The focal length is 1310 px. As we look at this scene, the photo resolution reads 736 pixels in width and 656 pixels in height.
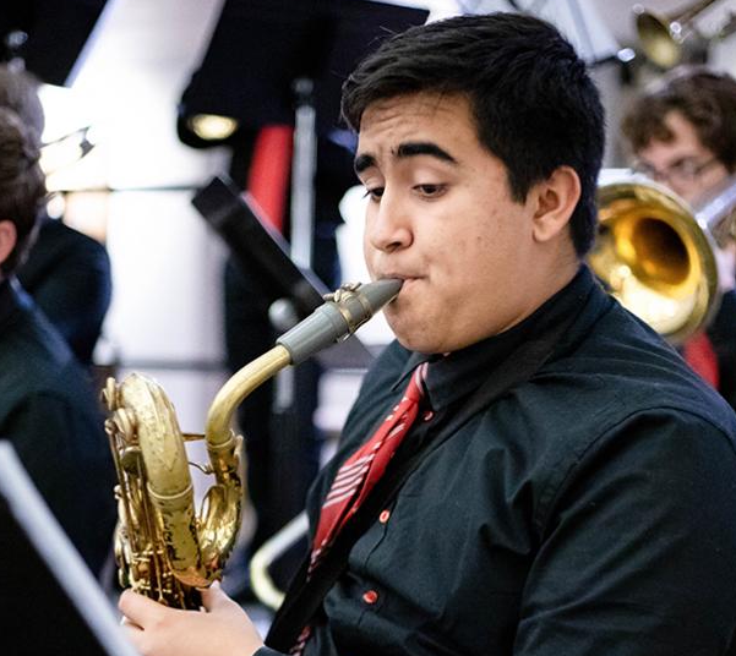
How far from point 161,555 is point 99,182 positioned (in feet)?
9.54

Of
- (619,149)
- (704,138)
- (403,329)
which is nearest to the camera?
(403,329)

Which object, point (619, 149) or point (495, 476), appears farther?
point (619, 149)

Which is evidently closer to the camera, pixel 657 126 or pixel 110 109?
pixel 657 126

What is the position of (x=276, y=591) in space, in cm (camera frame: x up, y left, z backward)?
(-75, 26, -368)

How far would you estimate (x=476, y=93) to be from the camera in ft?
4.95

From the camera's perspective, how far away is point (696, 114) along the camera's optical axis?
2858 millimetres

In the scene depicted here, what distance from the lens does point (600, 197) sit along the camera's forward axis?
2.59m

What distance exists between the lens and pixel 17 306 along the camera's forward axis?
2.28m

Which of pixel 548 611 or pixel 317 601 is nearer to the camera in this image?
pixel 548 611

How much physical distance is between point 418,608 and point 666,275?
1.40m

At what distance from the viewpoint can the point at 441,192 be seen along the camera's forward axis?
1.52 meters

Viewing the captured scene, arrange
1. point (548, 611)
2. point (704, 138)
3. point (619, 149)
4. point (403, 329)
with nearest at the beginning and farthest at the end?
point (548, 611) < point (403, 329) < point (704, 138) < point (619, 149)

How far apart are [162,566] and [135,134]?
5.47 metres

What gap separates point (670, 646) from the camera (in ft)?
4.19

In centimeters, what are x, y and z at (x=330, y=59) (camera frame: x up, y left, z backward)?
(72, 10, -351)

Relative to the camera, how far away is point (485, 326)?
5.11 ft

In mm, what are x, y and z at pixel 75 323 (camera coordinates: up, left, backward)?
(10, 699, -3112)

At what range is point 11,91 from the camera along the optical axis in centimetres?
280

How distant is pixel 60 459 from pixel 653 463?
108 cm

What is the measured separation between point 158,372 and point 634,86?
2925mm

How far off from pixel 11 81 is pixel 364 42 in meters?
0.98

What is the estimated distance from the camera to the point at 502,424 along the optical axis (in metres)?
1.49
